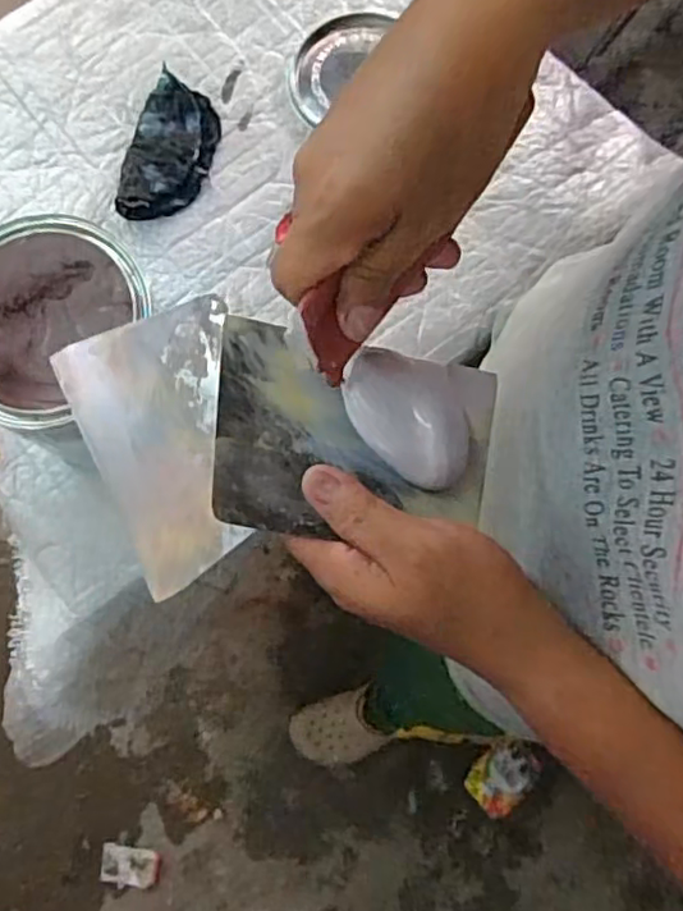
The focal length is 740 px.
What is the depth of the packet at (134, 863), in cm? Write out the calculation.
Endpoints: (100, 865), (160, 865)
Physical size ≈ 11.0 cm
Size in pixels = 160 − 100 = 60 px
Depth = focal length × physical size / size in pixels = 740 × 11.0 / 60 = 135.7 cm
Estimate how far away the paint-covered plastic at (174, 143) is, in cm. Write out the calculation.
Endpoints: (183, 82), (132, 221)
Physical size ≈ 15.4 cm
Size in pixels = √((183 − 132)² + (221 − 82)²) = 148 px
Depth = focal length × physical size / size in pixels = 740 × 15.4 / 148 = 77.0 cm
